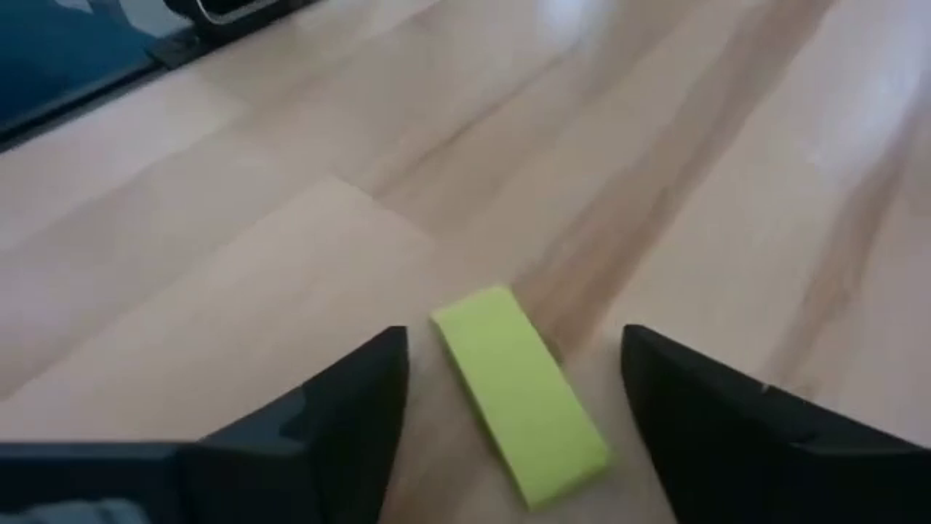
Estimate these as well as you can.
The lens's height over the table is 97 mm.
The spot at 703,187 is 0 mm above the table.
